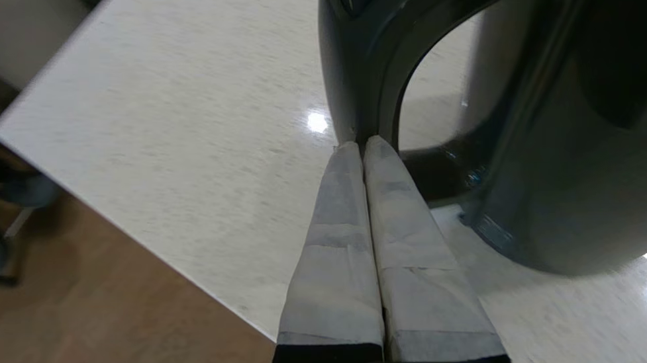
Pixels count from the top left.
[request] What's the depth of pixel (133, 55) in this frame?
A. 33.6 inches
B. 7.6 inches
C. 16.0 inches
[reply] C. 16.0 inches
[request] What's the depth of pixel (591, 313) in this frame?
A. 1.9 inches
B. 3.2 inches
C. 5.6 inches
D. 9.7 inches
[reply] D. 9.7 inches
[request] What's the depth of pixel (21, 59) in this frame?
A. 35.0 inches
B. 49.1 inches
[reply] B. 49.1 inches
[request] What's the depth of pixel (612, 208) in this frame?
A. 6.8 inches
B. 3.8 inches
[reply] A. 6.8 inches
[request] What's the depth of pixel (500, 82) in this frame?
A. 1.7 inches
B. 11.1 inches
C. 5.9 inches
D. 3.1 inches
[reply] C. 5.9 inches
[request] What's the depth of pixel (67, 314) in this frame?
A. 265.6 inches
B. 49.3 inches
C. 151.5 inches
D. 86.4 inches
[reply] B. 49.3 inches
